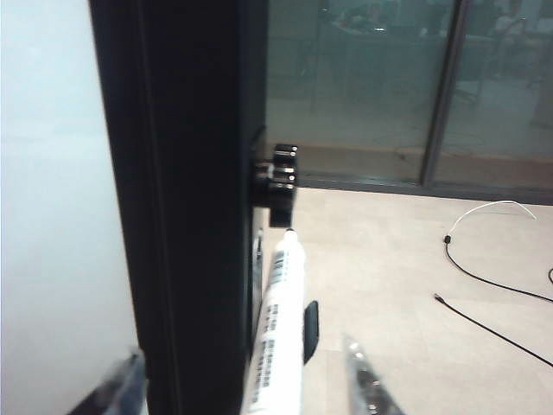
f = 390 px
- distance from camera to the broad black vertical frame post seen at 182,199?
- approx. 0.087 metres
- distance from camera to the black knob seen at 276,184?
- approx. 0.093 metres
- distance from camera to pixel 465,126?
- approx. 2.072 metres
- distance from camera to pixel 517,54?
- approx. 1.895 metres
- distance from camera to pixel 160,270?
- approx. 0.100 metres
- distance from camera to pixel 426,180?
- approx. 2.196 metres
